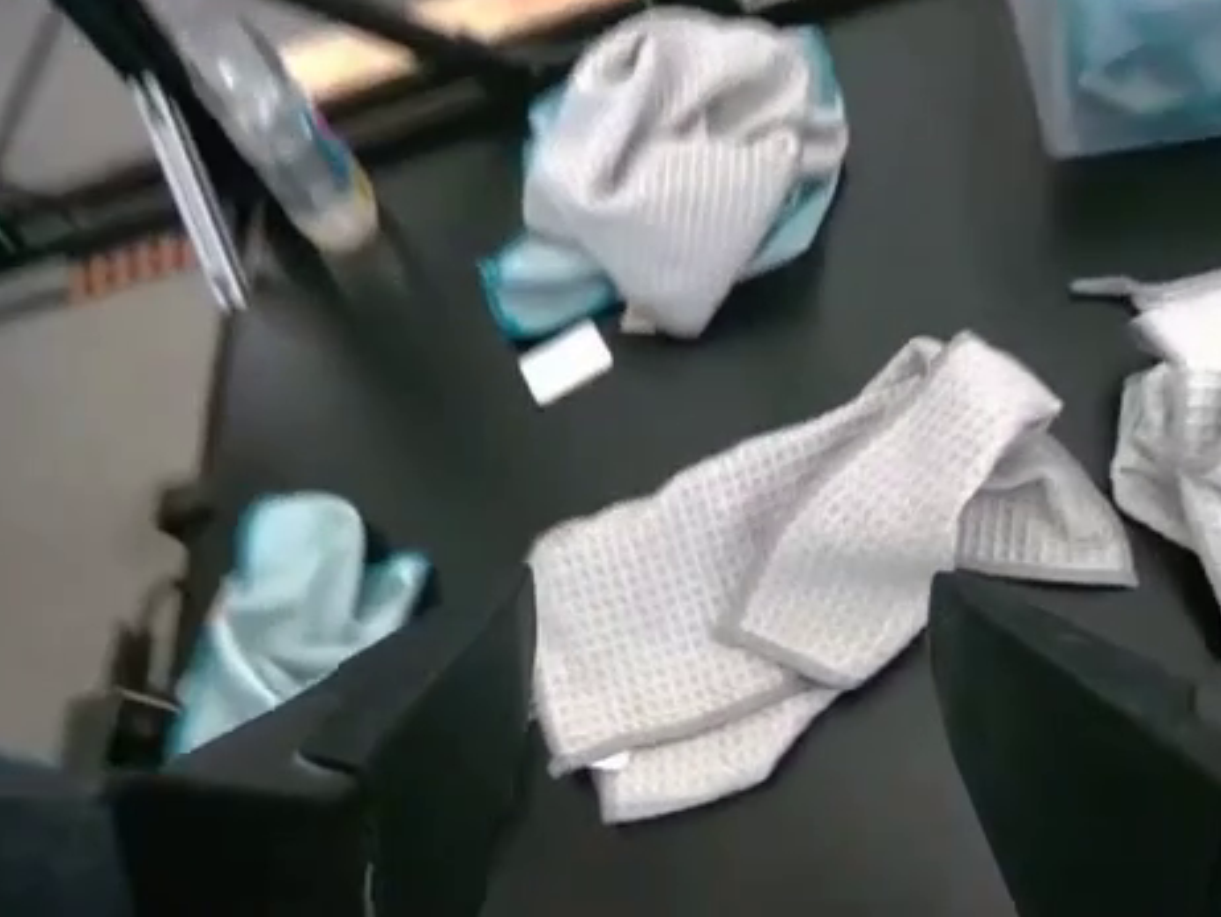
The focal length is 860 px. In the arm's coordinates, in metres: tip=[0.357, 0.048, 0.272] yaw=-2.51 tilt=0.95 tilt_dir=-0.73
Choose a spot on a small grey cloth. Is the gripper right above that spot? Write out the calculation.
Small grey cloth: at (736, 590)
Spot straight below the gripper: (878, 860)
Offset right in the image ~ -0.046 m
Offset up in the image ~ 0.108 m
Image right, in the arm's axes = (cos(yaw), sin(yaw)) = (cos(-2.51), sin(-2.51)) = (-0.807, -0.590)
Image up, in the arm's axes = (-sin(yaw), cos(yaw)) = (0.590, -0.807)
Move = offset right * image right + offset up * image up = -0.046 * (-0.807, -0.590) + 0.108 * (0.590, -0.807) = (0.101, -0.060) m
Goal = tip + move = (0.357, 0.048) + (0.101, -0.060) = (0.458, -0.012) m
Length of the move = sqrt(0.101**2 + (-0.060)**2) = 0.117 m
Lined up (within 0.02 m)? 0.117 >= 0.02, so no
